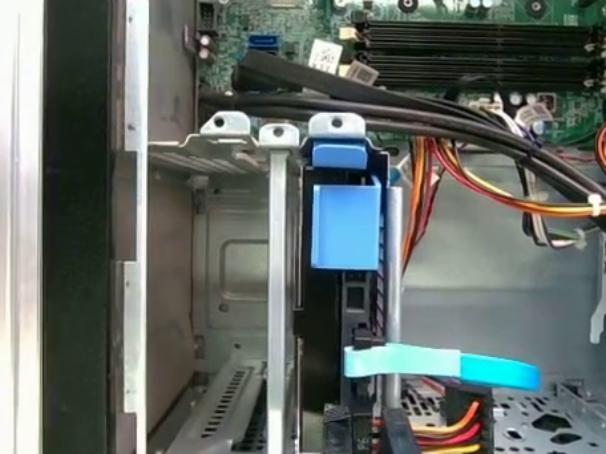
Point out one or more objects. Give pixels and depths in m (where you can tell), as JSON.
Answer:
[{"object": "disk", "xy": [347, 296], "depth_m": 0.168}, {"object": "light blue cable", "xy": [441, 364]}]

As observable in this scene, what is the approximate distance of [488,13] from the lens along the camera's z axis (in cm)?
29.5

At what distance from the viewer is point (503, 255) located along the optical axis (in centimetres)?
31.5

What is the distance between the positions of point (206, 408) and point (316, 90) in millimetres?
151

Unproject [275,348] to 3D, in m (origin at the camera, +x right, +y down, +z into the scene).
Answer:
(-0.008, 0.038, 0.167)

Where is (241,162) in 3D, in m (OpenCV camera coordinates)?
(-0.026, -0.028, 0.227)

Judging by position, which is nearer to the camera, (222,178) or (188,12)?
(188,12)

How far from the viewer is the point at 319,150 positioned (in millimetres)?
157

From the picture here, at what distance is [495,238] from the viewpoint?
12.41 inches

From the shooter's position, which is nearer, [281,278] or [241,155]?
[281,278]

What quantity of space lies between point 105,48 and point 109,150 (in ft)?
0.091

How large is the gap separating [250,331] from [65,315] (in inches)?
6.95

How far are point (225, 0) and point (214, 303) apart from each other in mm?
176

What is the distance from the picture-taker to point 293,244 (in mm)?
172

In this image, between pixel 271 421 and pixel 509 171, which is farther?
pixel 509 171

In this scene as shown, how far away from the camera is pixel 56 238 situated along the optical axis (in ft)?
0.486

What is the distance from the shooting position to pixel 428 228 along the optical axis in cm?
31.6

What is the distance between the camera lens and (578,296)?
0.314 meters
